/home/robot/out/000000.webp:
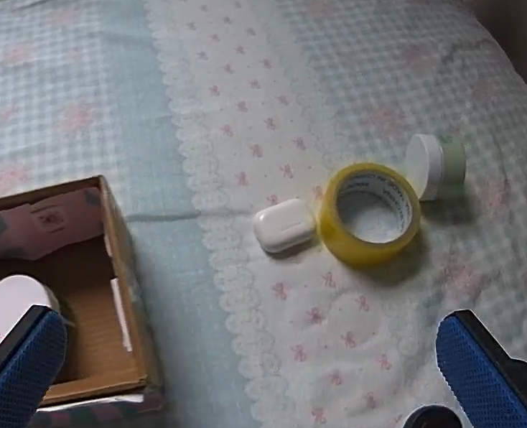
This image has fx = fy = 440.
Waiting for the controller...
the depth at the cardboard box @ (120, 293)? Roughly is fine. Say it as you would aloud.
thirty centimetres
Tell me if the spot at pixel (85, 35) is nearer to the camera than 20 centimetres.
no
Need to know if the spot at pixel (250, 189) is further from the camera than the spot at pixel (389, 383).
yes
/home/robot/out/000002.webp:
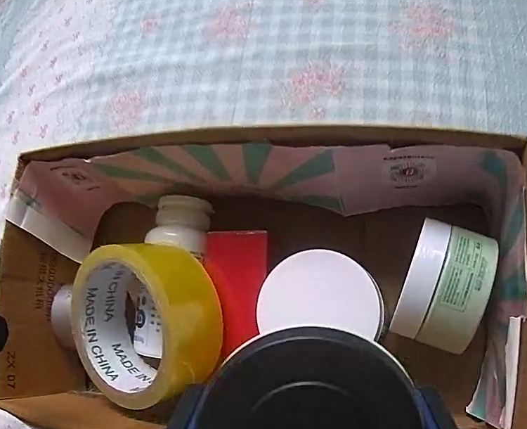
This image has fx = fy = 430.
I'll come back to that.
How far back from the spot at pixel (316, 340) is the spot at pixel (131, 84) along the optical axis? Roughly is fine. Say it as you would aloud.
twenty-nine centimetres
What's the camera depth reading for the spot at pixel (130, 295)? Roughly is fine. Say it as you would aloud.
twenty-eight centimetres
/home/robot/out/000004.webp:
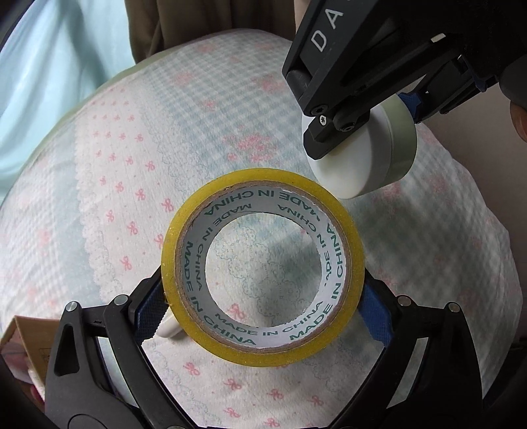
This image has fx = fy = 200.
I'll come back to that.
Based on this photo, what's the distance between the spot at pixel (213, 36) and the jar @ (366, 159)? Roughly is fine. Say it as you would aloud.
fifty-three centimetres
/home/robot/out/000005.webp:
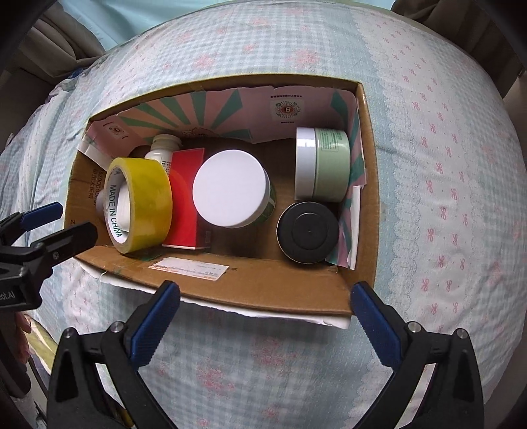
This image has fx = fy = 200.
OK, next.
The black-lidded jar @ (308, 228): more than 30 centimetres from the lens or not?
no
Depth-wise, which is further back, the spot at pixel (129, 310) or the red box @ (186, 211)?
the spot at pixel (129, 310)
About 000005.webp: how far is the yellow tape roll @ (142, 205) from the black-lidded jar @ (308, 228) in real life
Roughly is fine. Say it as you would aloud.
fourteen centimetres
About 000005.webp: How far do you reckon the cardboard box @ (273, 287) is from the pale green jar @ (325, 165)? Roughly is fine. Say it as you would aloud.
ten centimetres
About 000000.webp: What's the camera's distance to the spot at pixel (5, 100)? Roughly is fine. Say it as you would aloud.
forty-eight centimetres
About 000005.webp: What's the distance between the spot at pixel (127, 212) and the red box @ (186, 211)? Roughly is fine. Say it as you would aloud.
seven centimetres
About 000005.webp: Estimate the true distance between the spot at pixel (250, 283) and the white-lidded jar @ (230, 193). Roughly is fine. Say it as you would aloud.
seven centimetres
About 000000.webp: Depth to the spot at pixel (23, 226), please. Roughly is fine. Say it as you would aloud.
thirty-five centimetres
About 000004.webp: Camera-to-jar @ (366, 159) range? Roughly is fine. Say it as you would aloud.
nine centimetres
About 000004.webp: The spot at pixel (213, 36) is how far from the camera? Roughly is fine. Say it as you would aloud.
thirty-eight centimetres
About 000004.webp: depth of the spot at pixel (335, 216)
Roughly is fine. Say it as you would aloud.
nine centimetres
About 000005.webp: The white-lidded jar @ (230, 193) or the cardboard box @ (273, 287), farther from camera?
the white-lidded jar
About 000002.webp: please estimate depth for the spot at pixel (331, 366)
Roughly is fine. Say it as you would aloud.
nine centimetres
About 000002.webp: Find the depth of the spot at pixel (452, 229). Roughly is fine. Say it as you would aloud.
twenty-one centimetres
